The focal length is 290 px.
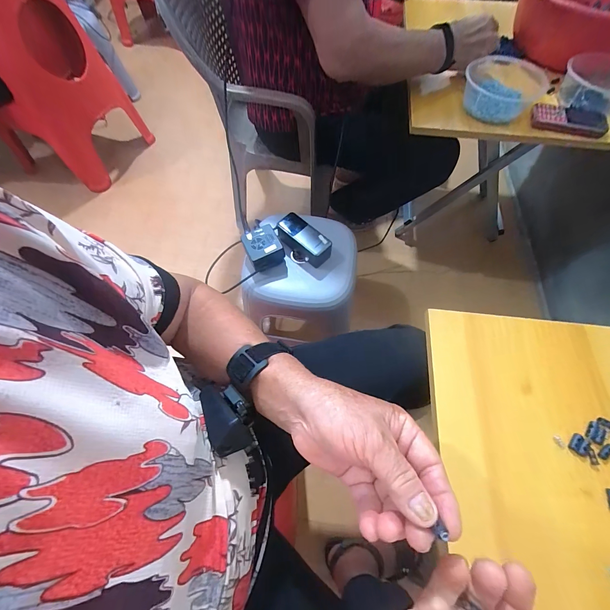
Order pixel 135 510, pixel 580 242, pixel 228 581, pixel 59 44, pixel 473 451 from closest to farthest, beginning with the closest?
pixel 135 510 < pixel 228 581 < pixel 473 451 < pixel 59 44 < pixel 580 242

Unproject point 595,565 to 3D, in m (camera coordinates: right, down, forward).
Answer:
(0.265, 0.238, 0.260)

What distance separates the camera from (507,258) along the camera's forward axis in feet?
3.852

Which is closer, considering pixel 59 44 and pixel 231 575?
pixel 231 575

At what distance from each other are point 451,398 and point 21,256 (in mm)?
397

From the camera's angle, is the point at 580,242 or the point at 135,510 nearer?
the point at 135,510

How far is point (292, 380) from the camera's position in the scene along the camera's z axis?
0.230 metres

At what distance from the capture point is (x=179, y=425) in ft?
0.651

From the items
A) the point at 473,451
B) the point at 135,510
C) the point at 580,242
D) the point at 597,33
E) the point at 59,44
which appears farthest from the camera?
the point at 580,242

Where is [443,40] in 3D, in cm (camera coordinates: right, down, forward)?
(27.6, -52.6, 56.9)

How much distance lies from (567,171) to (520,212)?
0.192 m

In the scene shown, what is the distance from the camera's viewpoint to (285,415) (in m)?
0.230

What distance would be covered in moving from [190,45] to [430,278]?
89.5 centimetres

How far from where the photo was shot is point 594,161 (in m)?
0.851

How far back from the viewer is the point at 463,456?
308mm

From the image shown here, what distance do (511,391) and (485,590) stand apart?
22.1 centimetres

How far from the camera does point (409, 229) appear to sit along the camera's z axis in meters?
1.065

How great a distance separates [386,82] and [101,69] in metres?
0.891

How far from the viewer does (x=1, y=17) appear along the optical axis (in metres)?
0.723

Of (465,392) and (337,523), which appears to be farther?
(337,523)

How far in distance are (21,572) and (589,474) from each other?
0.451 m

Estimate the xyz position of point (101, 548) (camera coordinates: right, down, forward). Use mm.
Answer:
(-104, 125, 146)

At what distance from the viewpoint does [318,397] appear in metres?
0.216
